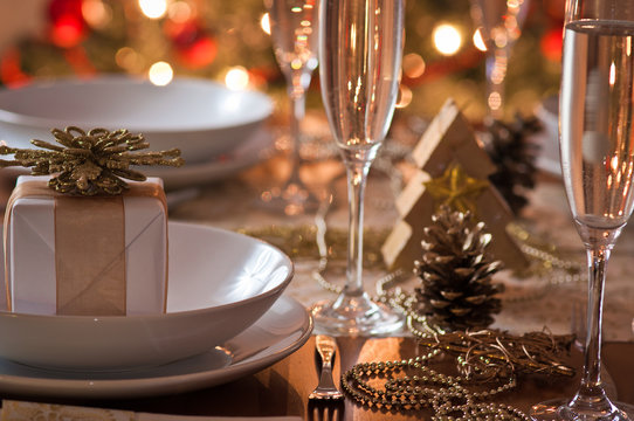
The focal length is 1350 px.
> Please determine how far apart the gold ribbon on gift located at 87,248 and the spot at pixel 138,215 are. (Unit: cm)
3.2
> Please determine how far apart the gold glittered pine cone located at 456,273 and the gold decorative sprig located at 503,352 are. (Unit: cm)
8.3
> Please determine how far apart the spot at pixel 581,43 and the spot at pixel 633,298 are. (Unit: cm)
28.8
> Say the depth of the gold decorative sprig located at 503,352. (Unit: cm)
76.4
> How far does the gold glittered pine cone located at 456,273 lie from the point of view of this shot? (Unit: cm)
83.4
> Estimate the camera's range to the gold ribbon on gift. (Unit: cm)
70.9
